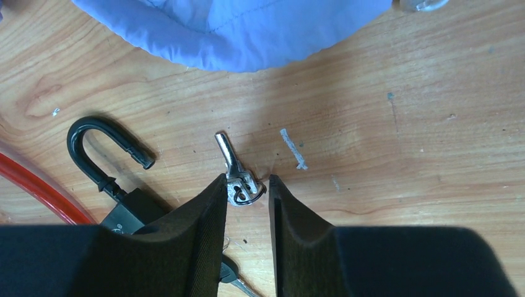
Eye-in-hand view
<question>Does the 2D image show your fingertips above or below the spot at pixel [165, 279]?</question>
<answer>above</answer>
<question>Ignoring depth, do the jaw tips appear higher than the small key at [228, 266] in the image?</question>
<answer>yes</answer>
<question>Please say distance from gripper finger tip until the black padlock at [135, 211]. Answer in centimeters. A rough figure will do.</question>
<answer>8</answer>
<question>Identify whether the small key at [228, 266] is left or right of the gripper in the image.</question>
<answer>left</answer>
